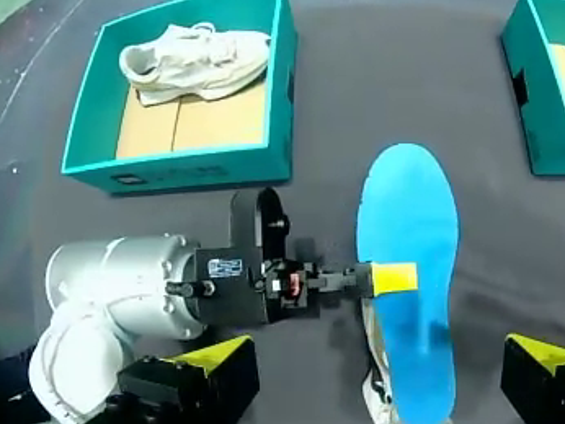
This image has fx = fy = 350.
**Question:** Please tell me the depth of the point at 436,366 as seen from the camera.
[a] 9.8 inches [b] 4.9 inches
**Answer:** [a]

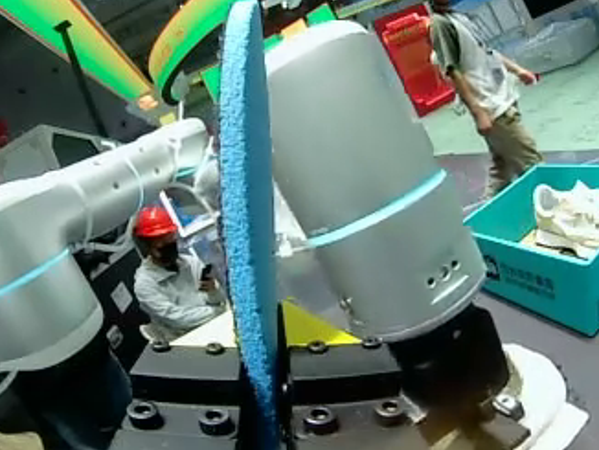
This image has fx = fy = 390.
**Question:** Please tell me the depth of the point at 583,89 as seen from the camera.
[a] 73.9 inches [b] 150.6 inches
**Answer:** [b]

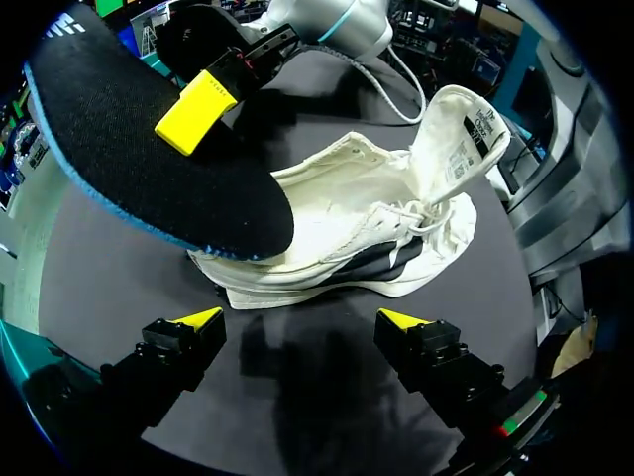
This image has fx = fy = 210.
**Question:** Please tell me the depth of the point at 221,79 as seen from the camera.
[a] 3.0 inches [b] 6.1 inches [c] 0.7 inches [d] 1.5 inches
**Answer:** [a]

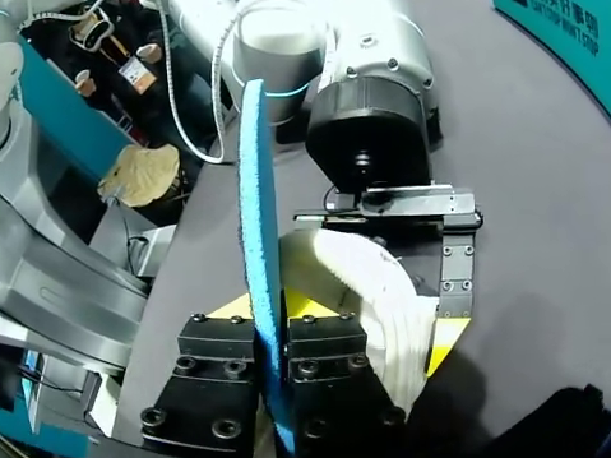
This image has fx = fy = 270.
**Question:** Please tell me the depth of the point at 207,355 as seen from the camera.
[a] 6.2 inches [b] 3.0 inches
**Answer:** [b]

